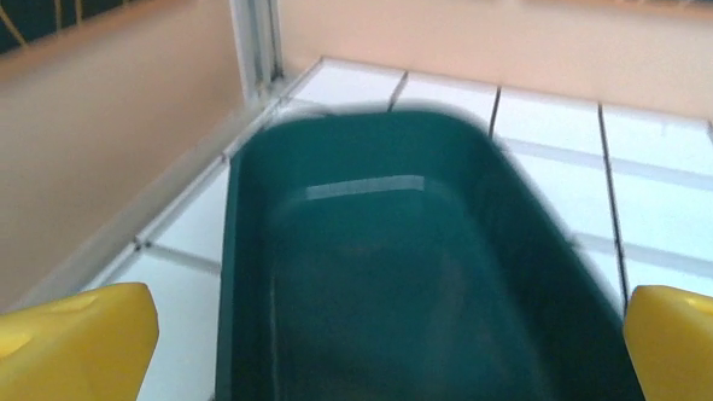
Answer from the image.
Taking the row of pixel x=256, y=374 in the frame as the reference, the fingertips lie above it.
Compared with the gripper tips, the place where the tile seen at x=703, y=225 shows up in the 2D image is higher.
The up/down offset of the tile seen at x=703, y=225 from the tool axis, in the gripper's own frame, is 0.137 m down.
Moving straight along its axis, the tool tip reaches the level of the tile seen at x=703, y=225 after 0.207 m.
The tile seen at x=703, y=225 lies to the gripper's right.
